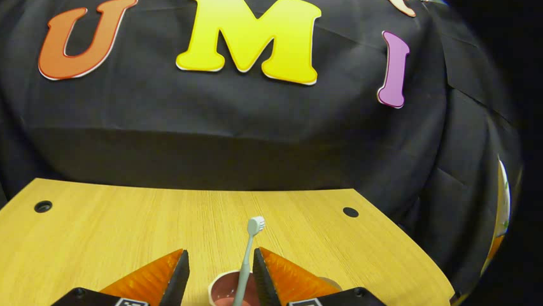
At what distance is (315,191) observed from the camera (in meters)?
0.588

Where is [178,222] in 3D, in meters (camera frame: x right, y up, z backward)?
(-0.175, -0.153, -0.340)

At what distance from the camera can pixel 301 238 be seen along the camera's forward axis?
375 millimetres

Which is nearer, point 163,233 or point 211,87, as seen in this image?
point 163,233

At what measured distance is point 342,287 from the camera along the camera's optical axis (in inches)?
10.25

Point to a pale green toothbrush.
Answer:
(246, 267)

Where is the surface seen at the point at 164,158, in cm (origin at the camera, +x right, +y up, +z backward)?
(-23.7, -1.1, -40.9)

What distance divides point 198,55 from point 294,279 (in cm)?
45.5

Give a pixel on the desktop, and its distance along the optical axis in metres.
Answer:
(88, 241), 0.205 metres

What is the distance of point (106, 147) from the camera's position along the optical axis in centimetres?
34.6

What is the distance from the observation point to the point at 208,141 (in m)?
0.433

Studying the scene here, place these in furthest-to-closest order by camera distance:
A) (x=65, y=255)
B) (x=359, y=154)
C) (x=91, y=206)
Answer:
(x=359, y=154)
(x=91, y=206)
(x=65, y=255)

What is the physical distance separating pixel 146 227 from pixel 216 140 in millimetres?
256

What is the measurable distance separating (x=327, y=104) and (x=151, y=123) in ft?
1.397

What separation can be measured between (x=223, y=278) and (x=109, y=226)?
264 millimetres

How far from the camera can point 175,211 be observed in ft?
1.213

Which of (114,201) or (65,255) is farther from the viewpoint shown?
(114,201)

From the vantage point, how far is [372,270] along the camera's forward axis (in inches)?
11.93

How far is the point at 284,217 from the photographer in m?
0.434
